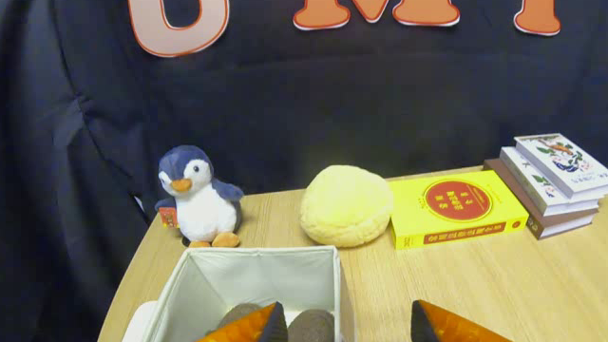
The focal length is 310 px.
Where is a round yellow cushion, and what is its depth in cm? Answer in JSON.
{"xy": [346, 205], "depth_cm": 48.2}
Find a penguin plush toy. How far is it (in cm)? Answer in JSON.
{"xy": [198, 199], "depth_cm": 51.8}
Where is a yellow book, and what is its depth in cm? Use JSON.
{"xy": [454, 208], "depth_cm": 55.4}
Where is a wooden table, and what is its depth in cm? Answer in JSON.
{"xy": [540, 301], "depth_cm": 38.5}
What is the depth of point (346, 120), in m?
0.713
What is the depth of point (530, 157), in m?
0.619
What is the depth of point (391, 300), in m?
0.431
